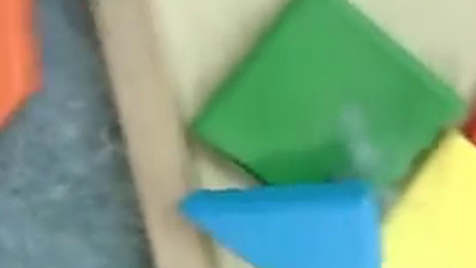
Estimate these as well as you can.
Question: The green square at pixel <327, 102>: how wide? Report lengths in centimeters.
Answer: 3.6 centimetres

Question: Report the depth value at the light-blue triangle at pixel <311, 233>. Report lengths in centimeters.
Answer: 14.3 centimetres

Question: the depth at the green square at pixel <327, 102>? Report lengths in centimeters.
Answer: 14.4 centimetres

